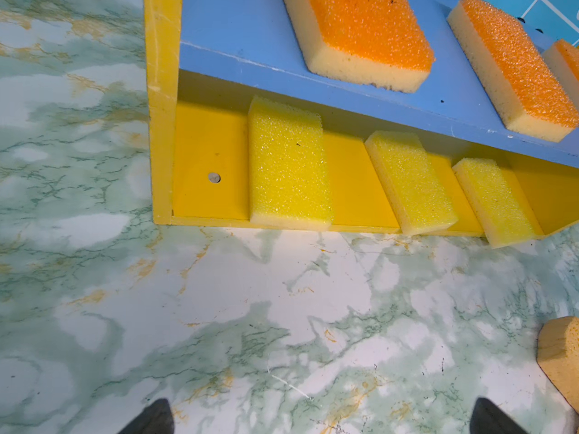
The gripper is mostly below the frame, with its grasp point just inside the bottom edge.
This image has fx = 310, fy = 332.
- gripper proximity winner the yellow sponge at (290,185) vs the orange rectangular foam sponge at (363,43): The orange rectangular foam sponge
